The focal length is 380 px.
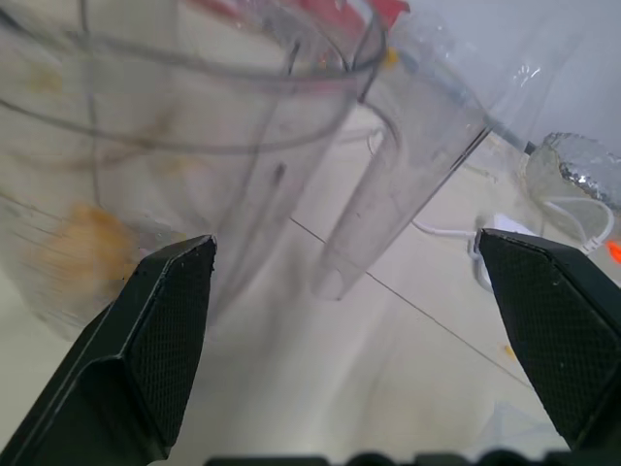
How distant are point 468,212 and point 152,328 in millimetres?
398

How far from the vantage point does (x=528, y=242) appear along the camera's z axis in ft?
0.271

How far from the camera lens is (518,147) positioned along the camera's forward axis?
46.5 centimetres

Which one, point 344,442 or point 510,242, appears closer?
point 510,242

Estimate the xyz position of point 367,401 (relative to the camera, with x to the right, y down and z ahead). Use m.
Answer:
(0.037, 0.103, 0.233)

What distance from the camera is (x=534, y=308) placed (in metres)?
0.077

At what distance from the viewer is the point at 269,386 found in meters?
0.217

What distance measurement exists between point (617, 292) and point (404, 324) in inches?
8.86

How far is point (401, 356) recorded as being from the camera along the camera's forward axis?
0.863 feet

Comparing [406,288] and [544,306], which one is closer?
[544,306]

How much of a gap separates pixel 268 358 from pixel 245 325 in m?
0.025

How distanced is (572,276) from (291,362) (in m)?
0.187

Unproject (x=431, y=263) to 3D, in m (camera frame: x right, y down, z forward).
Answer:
(0.109, 0.026, 0.333)

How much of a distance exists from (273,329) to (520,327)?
0.178 m

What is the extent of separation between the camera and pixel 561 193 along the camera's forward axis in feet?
1.476

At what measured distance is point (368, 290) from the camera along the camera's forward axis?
0.952ft

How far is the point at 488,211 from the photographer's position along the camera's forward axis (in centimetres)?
42.6

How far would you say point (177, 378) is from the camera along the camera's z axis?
0.236 ft

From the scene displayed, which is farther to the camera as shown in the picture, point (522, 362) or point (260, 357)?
point (260, 357)

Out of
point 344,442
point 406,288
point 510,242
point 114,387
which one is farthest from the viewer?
point 406,288

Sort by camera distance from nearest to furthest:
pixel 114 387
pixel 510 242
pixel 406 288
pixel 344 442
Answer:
pixel 114 387
pixel 510 242
pixel 344 442
pixel 406 288

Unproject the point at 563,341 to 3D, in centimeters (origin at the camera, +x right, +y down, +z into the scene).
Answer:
(4.6, 1.9, 6.8)

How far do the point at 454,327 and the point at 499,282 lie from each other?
0.225m
